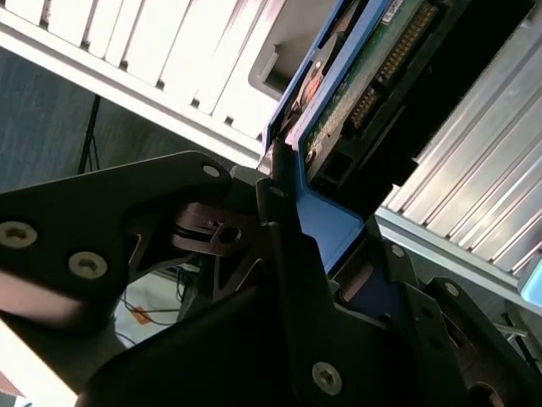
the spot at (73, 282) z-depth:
2.6 inches
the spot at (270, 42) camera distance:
15.6 inches
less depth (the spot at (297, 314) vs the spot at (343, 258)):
The spot at (297, 314)
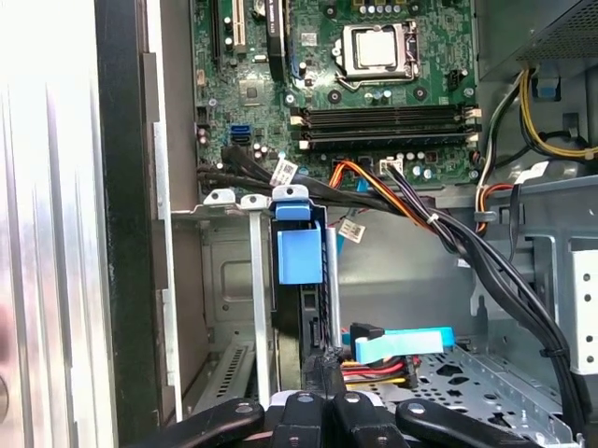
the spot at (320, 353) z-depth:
7.0 inches
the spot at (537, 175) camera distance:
9.7 inches
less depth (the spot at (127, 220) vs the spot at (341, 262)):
The spot at (127, 220)
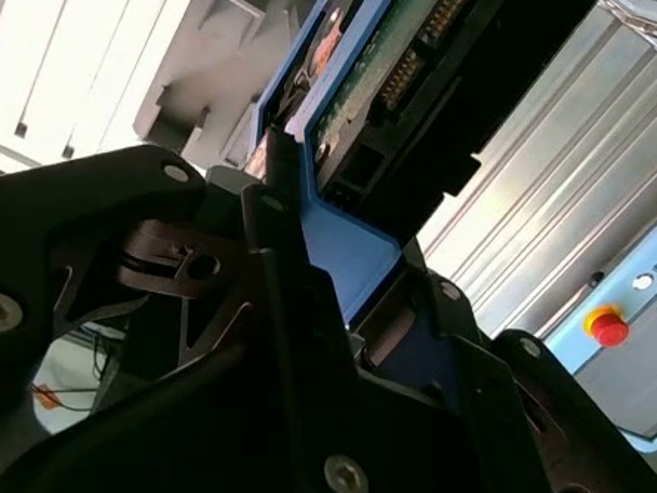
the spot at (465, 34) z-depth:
4.6 inches
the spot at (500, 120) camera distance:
4.9 inches
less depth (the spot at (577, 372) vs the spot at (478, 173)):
The spot at (478, 173)
